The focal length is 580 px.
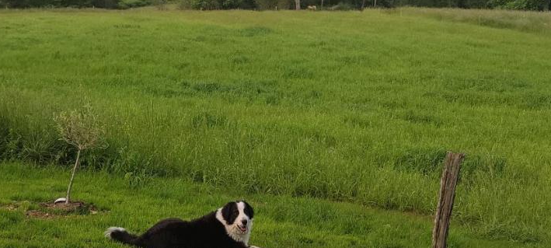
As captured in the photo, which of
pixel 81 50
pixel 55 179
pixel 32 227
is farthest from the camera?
pixel 81 50

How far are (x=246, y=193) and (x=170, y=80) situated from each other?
1077 cm

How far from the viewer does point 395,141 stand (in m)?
13.3

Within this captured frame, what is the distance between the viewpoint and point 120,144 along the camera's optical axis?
10.9 meters

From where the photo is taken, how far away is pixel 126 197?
354 inches

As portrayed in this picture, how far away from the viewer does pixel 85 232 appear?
7.27 m

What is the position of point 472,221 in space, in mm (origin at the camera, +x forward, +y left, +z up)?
(9247, -2941, -1465)

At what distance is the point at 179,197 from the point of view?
9175 mm

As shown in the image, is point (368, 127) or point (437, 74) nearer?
point (368, 127)

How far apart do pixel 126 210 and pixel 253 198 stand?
7.10 ft

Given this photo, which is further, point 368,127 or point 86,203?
point 368,127

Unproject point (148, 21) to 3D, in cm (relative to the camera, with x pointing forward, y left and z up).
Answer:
(3678, 826, 664)

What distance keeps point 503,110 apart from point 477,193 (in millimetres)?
7980

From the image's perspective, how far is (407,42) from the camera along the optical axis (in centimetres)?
3001

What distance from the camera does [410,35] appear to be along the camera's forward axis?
33121 millimetres

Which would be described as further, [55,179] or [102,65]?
[102,65]

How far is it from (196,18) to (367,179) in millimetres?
32260

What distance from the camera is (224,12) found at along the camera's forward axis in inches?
1835

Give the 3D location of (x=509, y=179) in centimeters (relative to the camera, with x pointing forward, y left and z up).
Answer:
(1106, -418, -98)

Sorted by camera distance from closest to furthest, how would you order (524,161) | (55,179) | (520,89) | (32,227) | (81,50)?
(32,227)
(55,179)
(524,161)
(520,89)
(81,50)

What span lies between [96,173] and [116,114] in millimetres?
2863

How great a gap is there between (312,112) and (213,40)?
14.3m

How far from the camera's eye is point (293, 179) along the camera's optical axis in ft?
33.6
